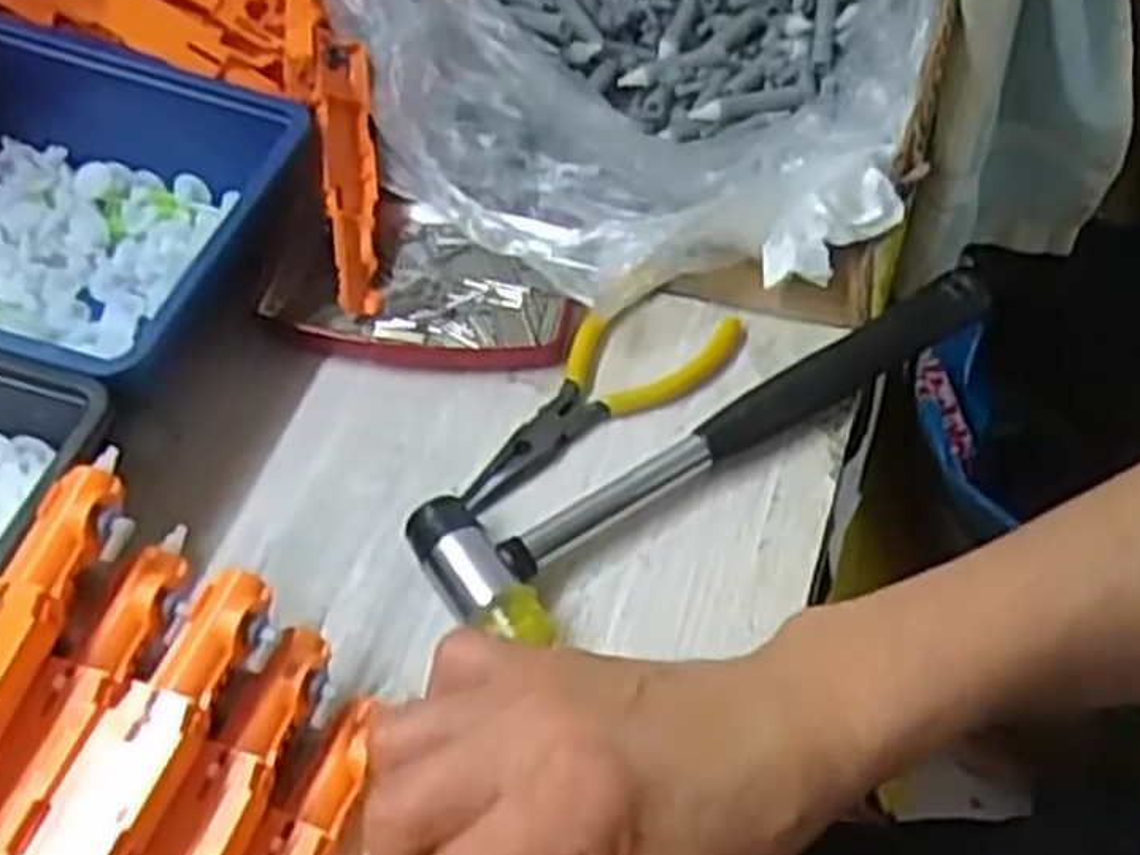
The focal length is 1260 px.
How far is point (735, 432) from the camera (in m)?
0.430
